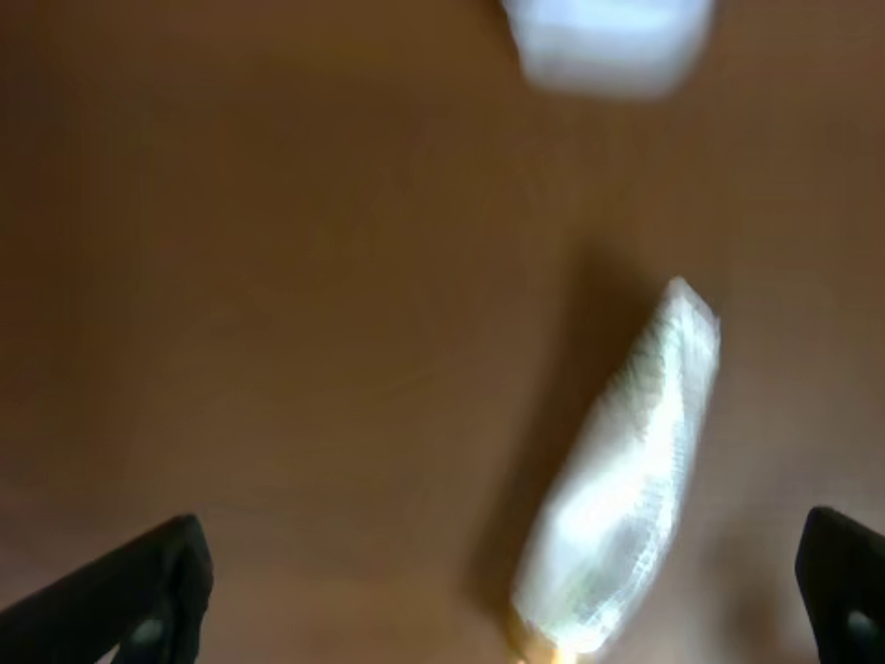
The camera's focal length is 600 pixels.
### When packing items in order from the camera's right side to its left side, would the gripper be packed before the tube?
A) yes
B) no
B

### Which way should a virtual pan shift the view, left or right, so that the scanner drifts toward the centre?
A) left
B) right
B

